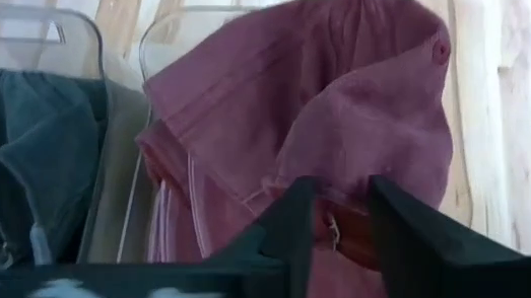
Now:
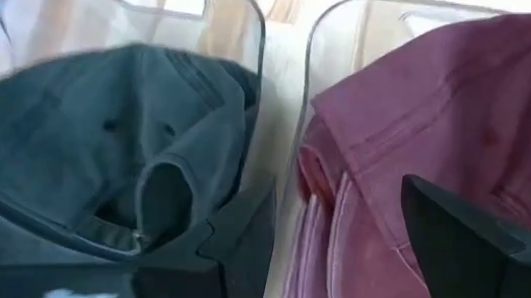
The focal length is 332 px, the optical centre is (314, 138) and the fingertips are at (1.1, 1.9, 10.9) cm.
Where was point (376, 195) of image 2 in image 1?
[200, 154]
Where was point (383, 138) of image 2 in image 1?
[195, 108]
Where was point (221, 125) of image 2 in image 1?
[64, 127]
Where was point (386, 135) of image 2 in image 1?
[197, 105]
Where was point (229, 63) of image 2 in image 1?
[95, 82]
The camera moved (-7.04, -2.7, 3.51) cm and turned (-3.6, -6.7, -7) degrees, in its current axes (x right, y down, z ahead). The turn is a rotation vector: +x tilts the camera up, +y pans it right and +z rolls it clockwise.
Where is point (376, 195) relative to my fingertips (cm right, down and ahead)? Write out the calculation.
In image 1: (200, 154)
Lens distortion: small
Corrected for the turn = (200, 154) rotated by (3.6, 6.7, 7) degrees = (242, 122)
Disparity in x = 242 - 376 = -134 px
Pixels from centre = 242 - 314 = -72 px
Depth = (focal length * move right - pixels from centre * move ahead) / disparity = (332 * (-7.04) - (-72) * 3.51) / (-134) = (-2337.28 - (-252.72)) / (-134) = -2084.56 / (-134) = 15.6 cm
Right of the camera = (x - centre x) * depth / focal length = (376 - 314) * 15.6 / 332 = 2.9 cm
Down from the camera = (y - centre y) * depth / focal length = (195 - 138) * 15.6 / 332 = 2.7 cm
Offset = (right, down, depth) - fingertips = (2.9, 2.7, 15.6) - (1.1, 1.9, 10.9) = (1.8, 0.8, 4.7) cm
Would the fingertips close on that exact spot? no
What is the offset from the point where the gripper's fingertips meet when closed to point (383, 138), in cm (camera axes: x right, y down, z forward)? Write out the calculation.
In image 1: (195, 108)
Lens distortion: small
Corrected for the turn = (195, 108) rotated by (3.6, 6.7, 7) degrees = (242, 77)
Disparity in x = 242 - 383 = -141 px
Pixels from centre = 242 - 314 = -72 px
Depth = (focal length * move right - pixels from centre * move ahead) / disparity = (332 * (-7.04) - (-72) * 3.51) / (-141) = (-2337.28 - (-252.72)) / (-141) = -2084.56 / (-141) = 14.8 cm
Right of the camera = (x - centre x) * depth / focal length = (383 - 314) * 14.8 / 332 = 3.1 cm
Down from the camera = (y - centre y) * depth / focal length = (138 - 138) * 14.8 / 332 = 0.0 cm
Offset = (right, down, depth) - fingertips = (3.1, 0.0, 14.8) - (1.1, 1.9, 10.9) = (2.0, -1.9, 3.9) cm
Would the fingertips close on that exact spot? no
